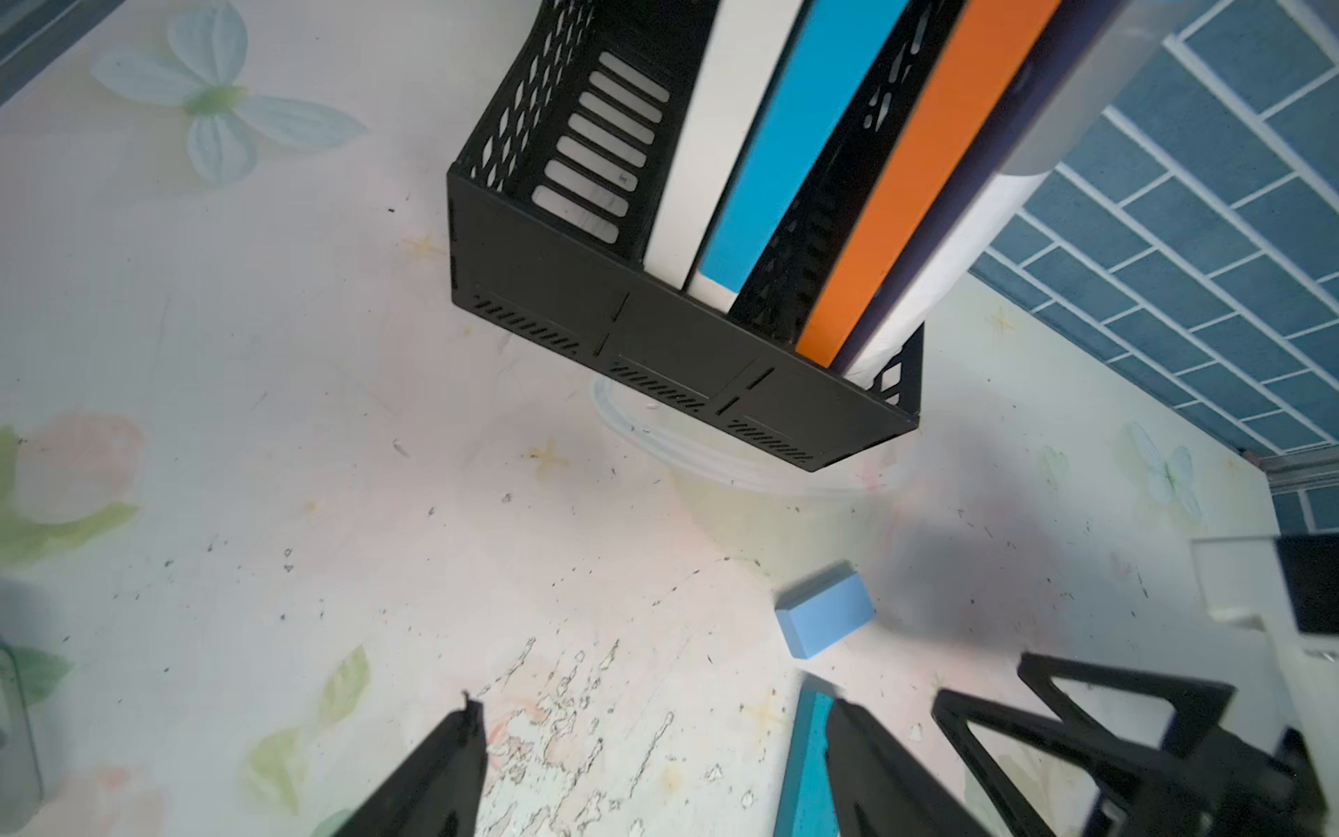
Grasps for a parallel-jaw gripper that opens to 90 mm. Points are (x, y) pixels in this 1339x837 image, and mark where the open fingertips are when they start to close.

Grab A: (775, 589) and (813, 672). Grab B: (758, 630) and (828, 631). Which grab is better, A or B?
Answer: A

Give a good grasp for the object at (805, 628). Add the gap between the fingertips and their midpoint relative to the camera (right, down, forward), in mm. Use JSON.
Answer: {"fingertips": [[808, 571], [840, 656]], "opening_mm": 51, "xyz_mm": [104, 104, 296]}

